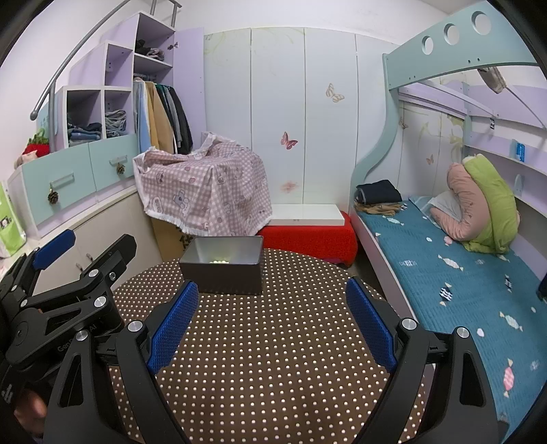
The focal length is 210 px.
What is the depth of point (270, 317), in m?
0.316
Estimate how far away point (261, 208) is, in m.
1.421
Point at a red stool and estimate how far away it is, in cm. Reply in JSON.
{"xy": [331, 244], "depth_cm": 142.2}
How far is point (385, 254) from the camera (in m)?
0.962
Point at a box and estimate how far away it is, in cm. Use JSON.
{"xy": [219, 264], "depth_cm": 33.3}
